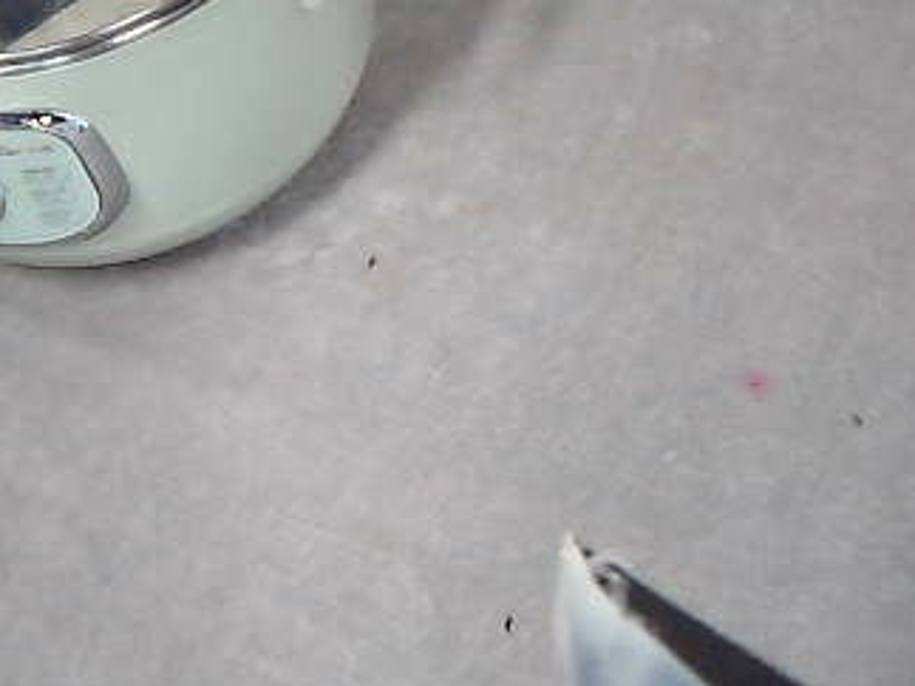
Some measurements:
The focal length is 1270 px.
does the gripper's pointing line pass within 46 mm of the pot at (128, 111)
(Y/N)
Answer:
N.
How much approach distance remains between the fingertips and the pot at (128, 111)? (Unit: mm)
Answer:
338 mm.
